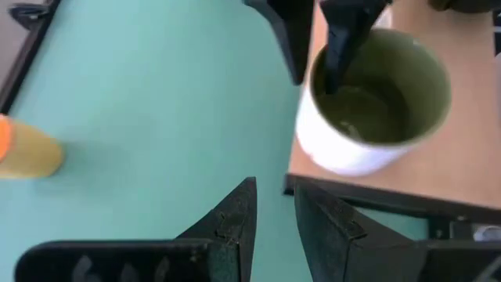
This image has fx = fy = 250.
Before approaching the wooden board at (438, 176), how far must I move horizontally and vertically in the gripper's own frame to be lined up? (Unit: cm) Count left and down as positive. -16.2, 5.3
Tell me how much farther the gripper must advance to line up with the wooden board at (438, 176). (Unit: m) 0.113
